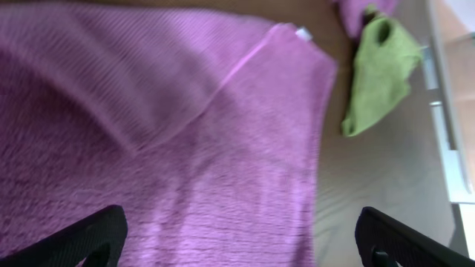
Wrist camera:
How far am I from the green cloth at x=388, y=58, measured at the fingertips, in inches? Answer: Roughly 15.9 inches.
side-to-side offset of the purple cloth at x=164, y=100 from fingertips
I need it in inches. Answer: 2.0 inches left.
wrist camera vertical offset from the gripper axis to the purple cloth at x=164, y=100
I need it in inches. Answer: 0.8 inches up.
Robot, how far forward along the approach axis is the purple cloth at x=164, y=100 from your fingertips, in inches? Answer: Roughly 3.4 inches.
